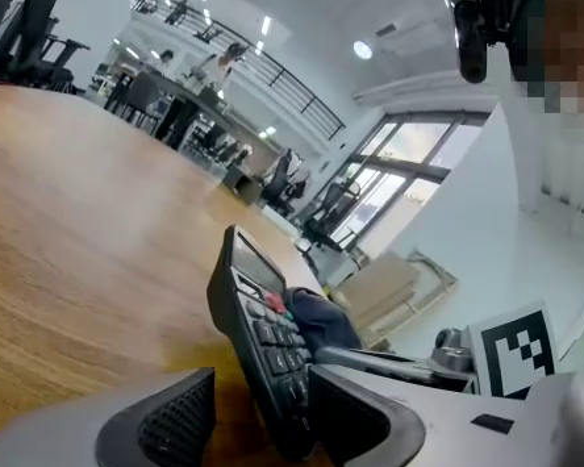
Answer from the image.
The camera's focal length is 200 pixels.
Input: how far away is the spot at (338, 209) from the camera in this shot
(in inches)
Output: About 93.4 inches
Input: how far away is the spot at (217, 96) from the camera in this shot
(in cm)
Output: About 133.3 centimetres
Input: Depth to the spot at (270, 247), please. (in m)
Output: About 0.457 metres
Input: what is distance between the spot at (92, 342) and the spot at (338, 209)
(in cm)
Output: About 242.3 centimetres
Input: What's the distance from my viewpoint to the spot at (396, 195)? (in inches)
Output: About 145.6 inches
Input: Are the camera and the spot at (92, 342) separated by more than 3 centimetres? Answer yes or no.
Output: Yes
